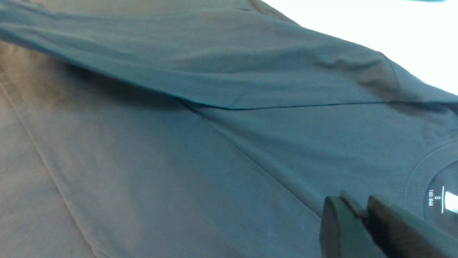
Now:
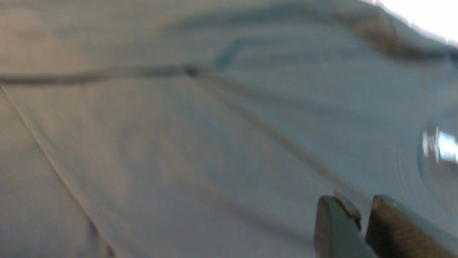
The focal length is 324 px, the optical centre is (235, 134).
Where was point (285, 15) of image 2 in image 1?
[292, 62]
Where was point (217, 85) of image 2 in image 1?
[225, 127]
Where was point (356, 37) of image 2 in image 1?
[359, 84]
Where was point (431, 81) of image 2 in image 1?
[433, 128]
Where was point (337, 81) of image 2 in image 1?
[341, 126]
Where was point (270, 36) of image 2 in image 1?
[277, 81]
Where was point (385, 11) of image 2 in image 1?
[387, 58]
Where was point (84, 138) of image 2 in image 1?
[97, 176]
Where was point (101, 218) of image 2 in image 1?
out of view
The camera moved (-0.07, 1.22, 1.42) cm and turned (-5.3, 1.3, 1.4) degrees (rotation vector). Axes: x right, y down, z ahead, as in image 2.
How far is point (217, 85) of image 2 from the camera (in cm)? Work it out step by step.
Same point in image 1: (225, 127)
Lens distortion: small
With the camera's turn undone = (225, 127) rotated by (5.3, -1.3, -1.4) degrees = (217, 97)
Parallax in y = 97 - 85 = 12 px
Pixels from centre = 97 - 134 = -37 px
Depth = (focal length × move down - pixels from centre × move ahead) / parallax = (324 × 1.22 - (-37) × 1.42) / 12 = (395.28 - (-52.54)) / 12 = 447.82 / 12 = 37.3 cm
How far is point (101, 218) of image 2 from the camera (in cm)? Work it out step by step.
Same point in image 1: out of view, so can't triangulate
Depth ≈ 30.5 cm
